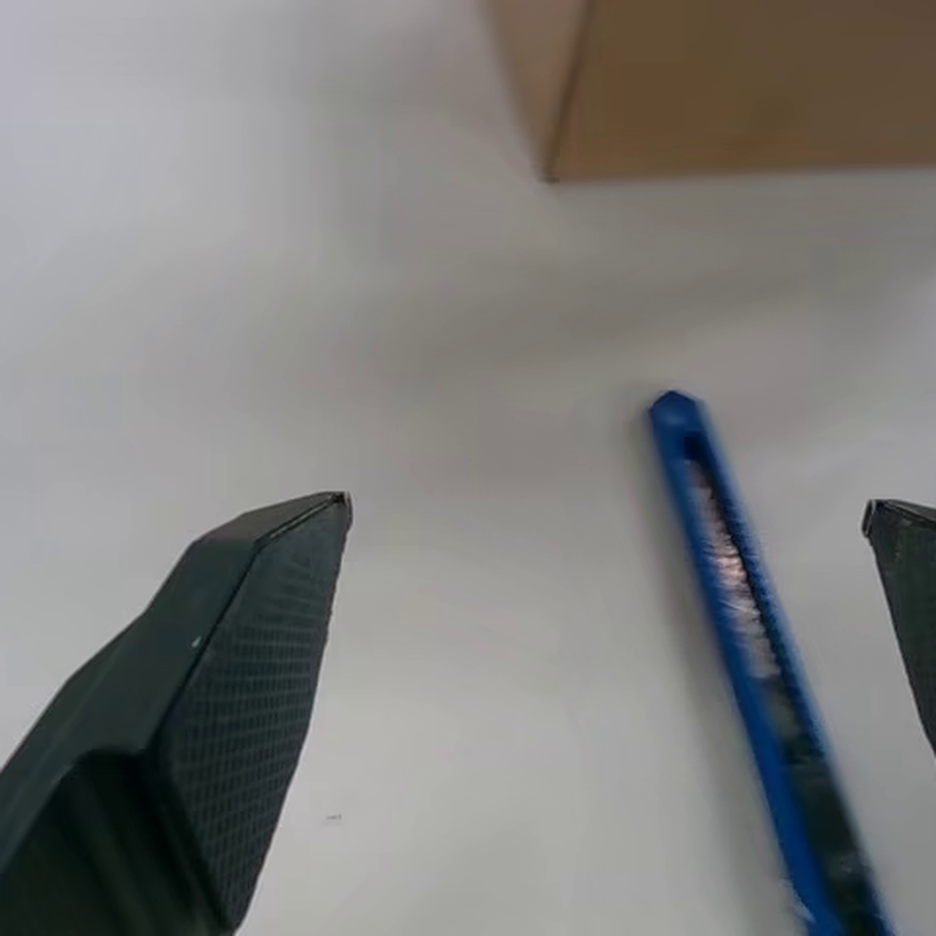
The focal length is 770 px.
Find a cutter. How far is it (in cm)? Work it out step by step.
Pixel: (745, 624)
Opposite edges: (728, 682), (796, 658)
Size in pixels = √((796 - 728)² + (682 - 658)²) = 72 px
Actual size ≈ 1.4 cm
Depth = focal length × actual size / size in pixels = 770 × 1.4 / 72 = 15.0 cm
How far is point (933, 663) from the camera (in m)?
0.085
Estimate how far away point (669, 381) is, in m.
0.169
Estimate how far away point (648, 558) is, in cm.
15.2
